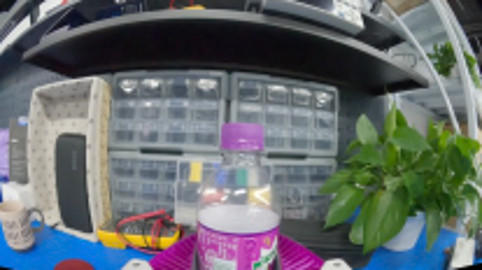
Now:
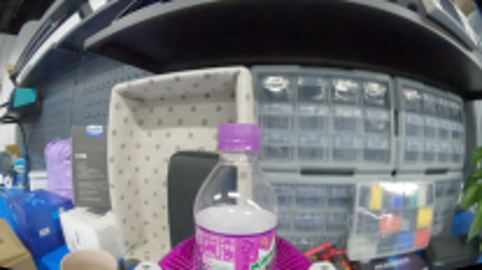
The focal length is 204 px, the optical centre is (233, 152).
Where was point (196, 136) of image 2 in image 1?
[76, 124]
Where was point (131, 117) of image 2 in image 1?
[43, 111]
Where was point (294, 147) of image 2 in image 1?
[136, 132]
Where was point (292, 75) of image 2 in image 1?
[140, 78]
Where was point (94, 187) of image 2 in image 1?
[20, 164]
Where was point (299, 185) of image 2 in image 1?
[138, 161]
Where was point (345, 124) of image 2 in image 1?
[177, 113]
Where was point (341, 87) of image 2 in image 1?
[176, 84]
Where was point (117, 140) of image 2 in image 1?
[33, 127]
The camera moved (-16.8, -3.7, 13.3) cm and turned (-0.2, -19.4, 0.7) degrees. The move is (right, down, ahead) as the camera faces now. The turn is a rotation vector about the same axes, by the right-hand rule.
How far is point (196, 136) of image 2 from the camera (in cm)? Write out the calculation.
Same point in image 1: (76, 124)
Lens distortion: too large to triangulate
Depth by eye ≈ 35.4 cm
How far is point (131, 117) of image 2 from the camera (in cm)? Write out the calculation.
Same point in image 1: (43, 111)
Lens distortion: too large to triangulate
Depth by eye ≈ 35.5 cm
